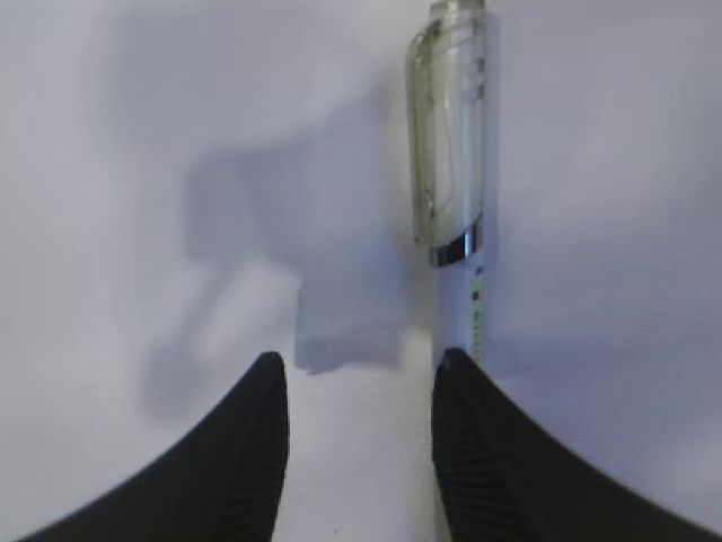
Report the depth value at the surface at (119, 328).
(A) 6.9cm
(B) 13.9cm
(B) 13.9cm
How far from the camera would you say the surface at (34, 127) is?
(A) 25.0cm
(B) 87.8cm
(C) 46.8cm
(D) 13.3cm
(D) 13.3cm
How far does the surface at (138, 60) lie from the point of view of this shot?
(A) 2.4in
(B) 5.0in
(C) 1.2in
(B) 5.0in
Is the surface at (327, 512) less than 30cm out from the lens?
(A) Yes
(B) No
(A) Yes
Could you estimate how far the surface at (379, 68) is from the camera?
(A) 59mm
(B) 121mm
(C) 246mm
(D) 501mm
(B) 121mm
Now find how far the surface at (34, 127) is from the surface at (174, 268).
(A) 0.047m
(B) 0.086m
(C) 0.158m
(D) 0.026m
(A) 0.047m
